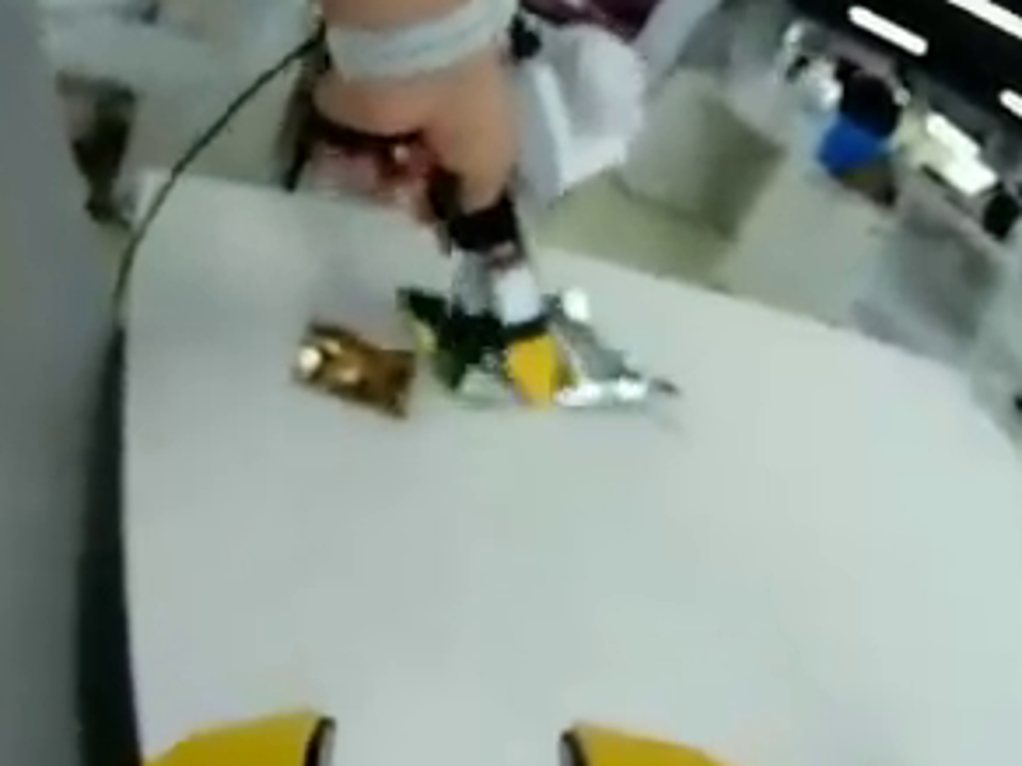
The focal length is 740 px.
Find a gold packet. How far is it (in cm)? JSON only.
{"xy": [337, 365], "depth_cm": 38.7}
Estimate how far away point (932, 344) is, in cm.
168.5
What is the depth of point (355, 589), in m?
0.28
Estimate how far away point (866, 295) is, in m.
1.86
